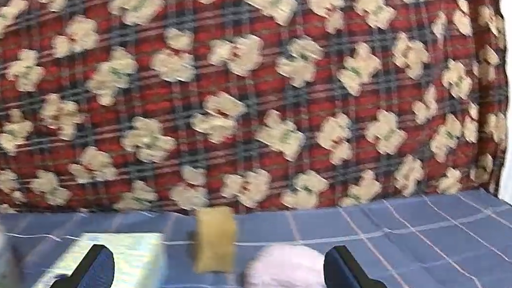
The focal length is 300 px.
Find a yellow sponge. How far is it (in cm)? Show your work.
Pixel: (215, 225)
Opposite edges: (214, 271), (216, 207)
Span in pixels = √((216 - 214)² + (271 - 207)²) = 64 px
Physical span ≈ 7.4 cm
Distance from the camera = focal length × physical span / span in pixels = 300 × 7.4 / 64 = 34.7 cm
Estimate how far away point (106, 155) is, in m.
0.449
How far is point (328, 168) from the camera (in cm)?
47.5
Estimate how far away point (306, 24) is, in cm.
40.6
